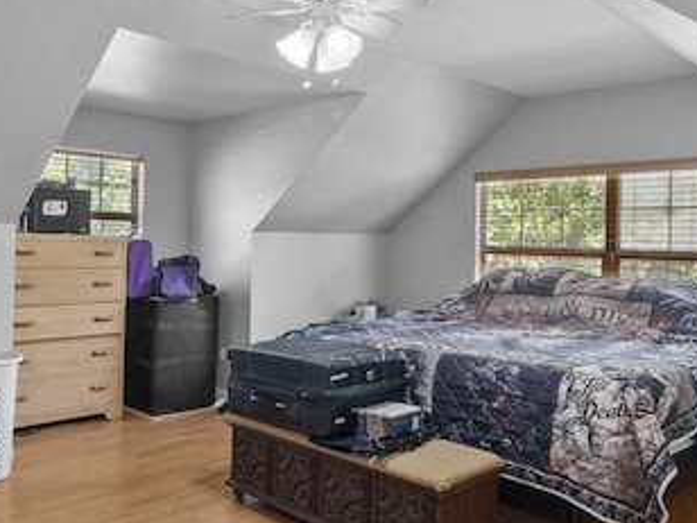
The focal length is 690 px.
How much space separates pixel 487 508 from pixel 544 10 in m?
2.40

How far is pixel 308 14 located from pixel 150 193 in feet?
8.87

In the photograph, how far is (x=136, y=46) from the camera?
3.66 metres

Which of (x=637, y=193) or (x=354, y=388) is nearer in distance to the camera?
(x=354, y=388)

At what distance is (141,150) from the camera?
5563mm

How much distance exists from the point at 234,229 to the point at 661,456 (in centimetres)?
361

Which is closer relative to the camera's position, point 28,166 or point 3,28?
point 3,28

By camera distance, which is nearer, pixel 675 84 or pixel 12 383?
pixel 12 383

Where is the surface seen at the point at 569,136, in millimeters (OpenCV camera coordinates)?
(1642, -933, 5215)

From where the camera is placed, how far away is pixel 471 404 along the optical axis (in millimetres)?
3228

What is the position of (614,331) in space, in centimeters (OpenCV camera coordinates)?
(159, 42, 420)

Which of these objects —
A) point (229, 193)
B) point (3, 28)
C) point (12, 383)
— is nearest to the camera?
point (3, 28)

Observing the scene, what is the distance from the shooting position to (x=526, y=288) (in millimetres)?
4795

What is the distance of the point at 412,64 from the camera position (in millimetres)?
4560

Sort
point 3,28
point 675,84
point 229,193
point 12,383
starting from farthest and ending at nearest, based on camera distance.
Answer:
point 229,193
point 675,84
point 12,383
point 3,28

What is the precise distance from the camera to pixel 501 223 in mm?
5684

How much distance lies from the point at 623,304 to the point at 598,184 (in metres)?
1.16

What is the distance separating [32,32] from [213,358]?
2881 millimetres

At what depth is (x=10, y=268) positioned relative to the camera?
398 cm

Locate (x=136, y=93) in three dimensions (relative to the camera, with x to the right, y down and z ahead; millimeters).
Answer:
(-1468, -1162, 4749)

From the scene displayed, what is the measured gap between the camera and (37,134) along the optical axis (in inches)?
141

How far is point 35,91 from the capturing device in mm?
3373

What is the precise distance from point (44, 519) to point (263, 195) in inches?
110
